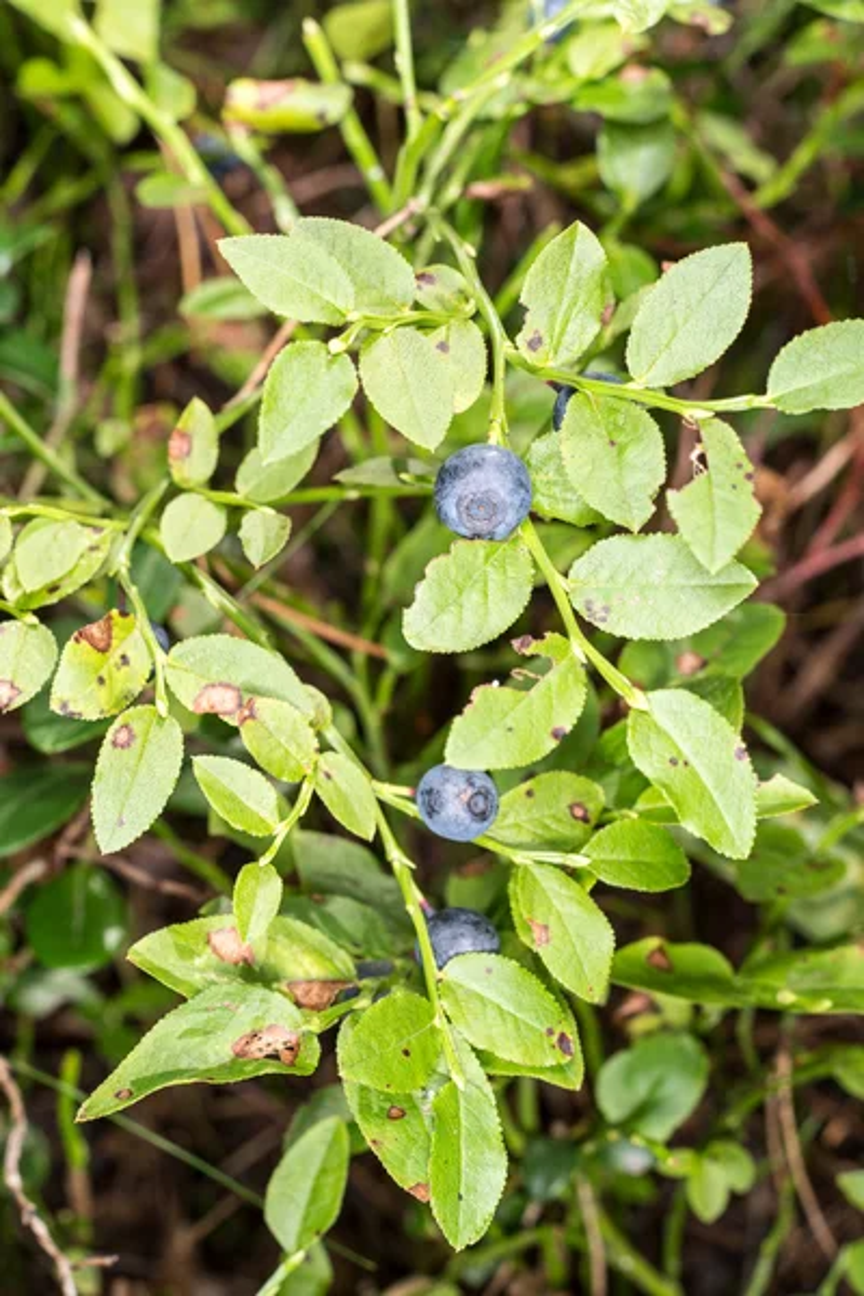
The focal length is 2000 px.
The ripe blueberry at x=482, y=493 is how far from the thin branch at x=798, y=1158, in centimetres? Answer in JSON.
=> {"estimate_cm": 11.5}
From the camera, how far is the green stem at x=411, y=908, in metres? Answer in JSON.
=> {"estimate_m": 0.166}
